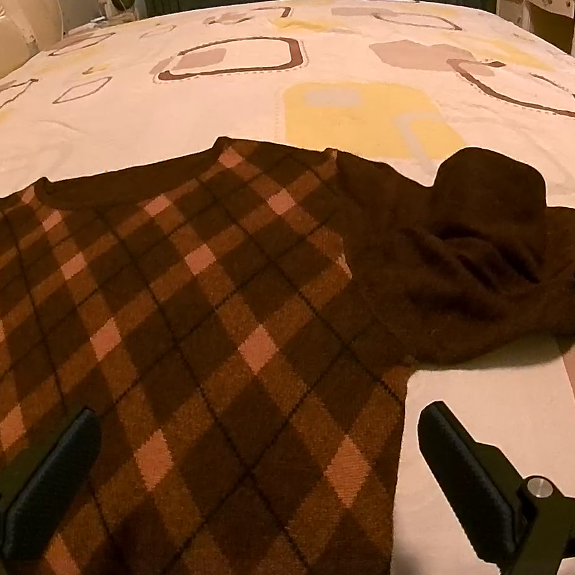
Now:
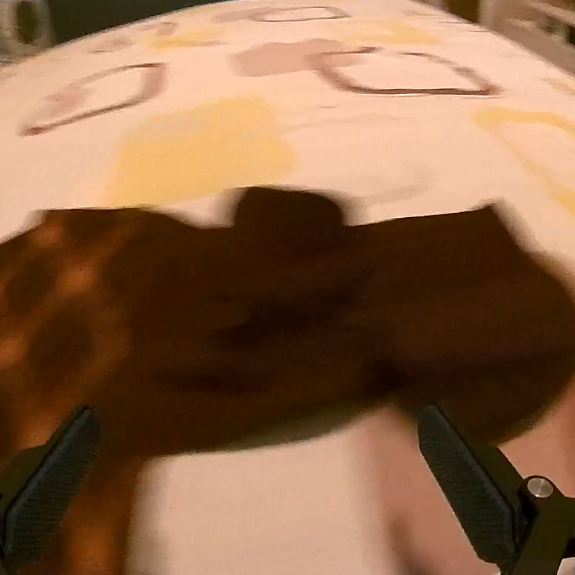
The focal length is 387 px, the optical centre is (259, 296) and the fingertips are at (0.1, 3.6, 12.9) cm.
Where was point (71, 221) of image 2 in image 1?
[255, 153]
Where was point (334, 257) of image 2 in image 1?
[535, 225]
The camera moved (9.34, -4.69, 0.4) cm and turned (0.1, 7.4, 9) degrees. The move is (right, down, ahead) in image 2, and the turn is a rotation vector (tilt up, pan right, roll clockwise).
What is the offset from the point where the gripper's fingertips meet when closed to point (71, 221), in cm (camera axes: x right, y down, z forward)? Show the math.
Same point in image 1: (255, 153)
Lens distortion: too large to triangulate
Estimated depth: about 28.6 cm
Right of the camera: about -15.4 cm
Down from the camera: about -6.1 cm
Offset = (right, down, depth) - fingertips = (-15.4, -6.1, 28.6) - (0.1, 3.6, 12.9) = (-15.5, -9.7, 15.7) cm
Would the fingertips close on that exact spot? no
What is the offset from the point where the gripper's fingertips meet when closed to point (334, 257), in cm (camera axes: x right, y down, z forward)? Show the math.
Same point in image 1: (535, 225)
Lens distortion: too large to triangulate
Estimated depth: about 20.5 cm
Right of the camera = (x - centre x) * depth / focal length = (334 - 259) * 20.5 / 387 = 4.0 cm
Down from the camera = (y - centre y) * depth / focal length = (257 - 296) * 20.5 / 387 = -2.1 cm
Offset = (right, down, depth) - fingertips = (4.0, -2.1, 20.5) - (0.1, 3.6, 12.9) = (3.9, -5.7, 7.6) cm
Would the fingertips close on that exact spot? no
